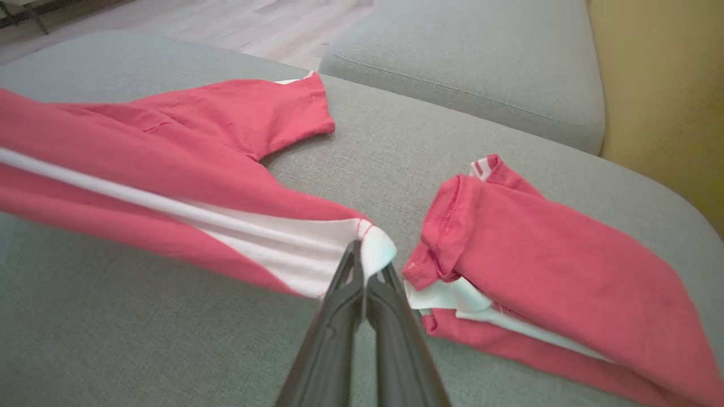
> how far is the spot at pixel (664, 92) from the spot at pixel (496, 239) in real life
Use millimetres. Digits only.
440
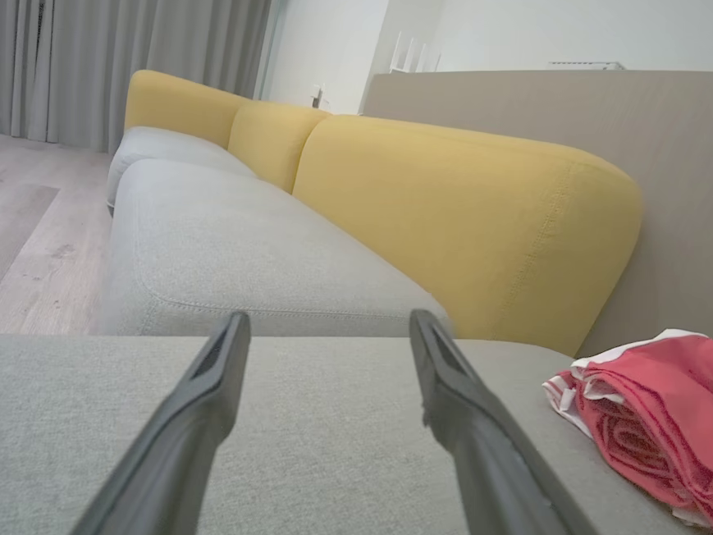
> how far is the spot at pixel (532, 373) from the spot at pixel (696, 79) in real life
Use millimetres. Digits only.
728
